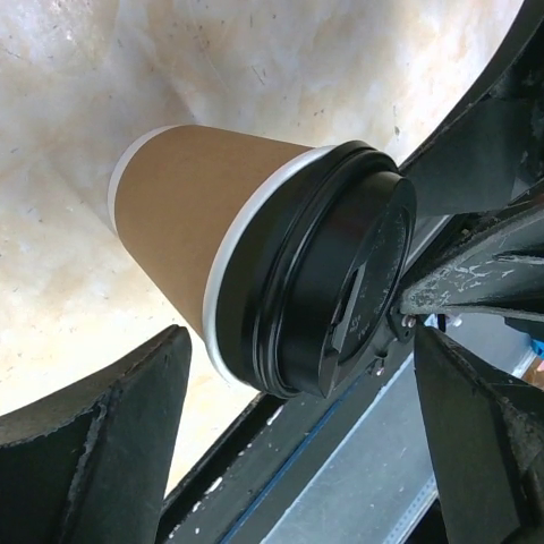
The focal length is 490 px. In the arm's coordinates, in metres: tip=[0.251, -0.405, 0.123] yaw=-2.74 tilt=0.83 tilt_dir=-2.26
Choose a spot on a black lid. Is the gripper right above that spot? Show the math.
Black lid: at (314, 269)
Going straight down, the gripper lands at: (300, 335)
Offset right in the picture: about 0.000 m
Offset up in the picture: about 0.025 m
Picture right, in the arm's axes = (cos(yaw), sin(yaw)) = (cos(-2.74), sin(-2.74)) = (-0.920, -0.391)
Picture up, in the arm's axes = (-sin(yaw), cos(yaw)) = (0.391, -0.920)
Move = offset right * picture right + offset up * picture up = 0.000 * (-0.920, -0.391) + 0.025 * (0.391, -0.920) = (0.010, -0.023) m
Target = tip + move = (0.251, -0.405) + (0.010, -0.023) = (0.261, -0.428) m
Distance to move = sqrt(0.010^2 + (-0.023)^2) = 0.025 m
Lined up (within 0.02 m)? 0.025 >= 0.02, so no
